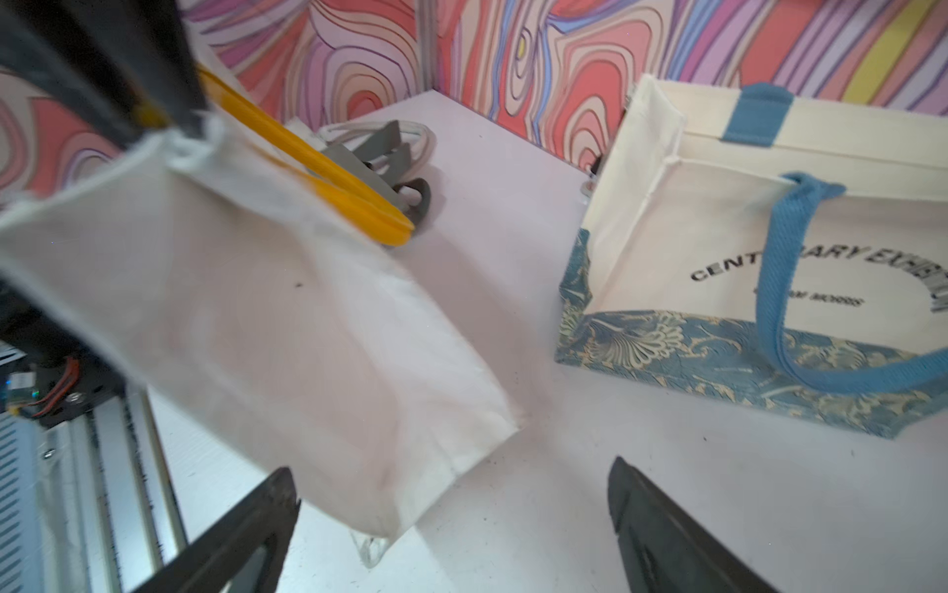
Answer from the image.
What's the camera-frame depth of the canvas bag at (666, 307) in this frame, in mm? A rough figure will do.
309 millimeters.
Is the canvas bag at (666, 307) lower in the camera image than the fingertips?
No.
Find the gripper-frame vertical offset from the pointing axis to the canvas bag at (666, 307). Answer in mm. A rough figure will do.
59 millimeters down.
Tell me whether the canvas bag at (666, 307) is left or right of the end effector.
Right.
